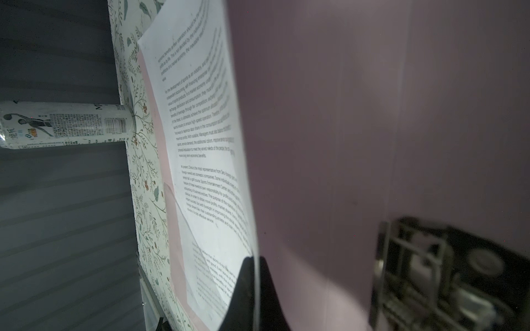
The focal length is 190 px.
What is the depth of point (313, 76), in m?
0.081
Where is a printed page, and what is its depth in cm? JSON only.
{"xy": [185, 43], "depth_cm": 14.9}
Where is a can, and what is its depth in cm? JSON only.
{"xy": [36, 124], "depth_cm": 23.3}
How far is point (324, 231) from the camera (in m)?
0.090
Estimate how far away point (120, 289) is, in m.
0.499
